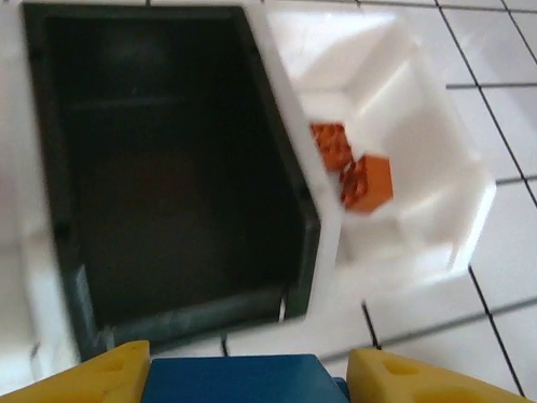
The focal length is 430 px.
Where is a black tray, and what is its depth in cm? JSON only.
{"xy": [186, 220], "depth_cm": 26.9}
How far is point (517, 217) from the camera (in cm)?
35.6
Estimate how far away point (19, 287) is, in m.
0.230
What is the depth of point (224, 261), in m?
0.265
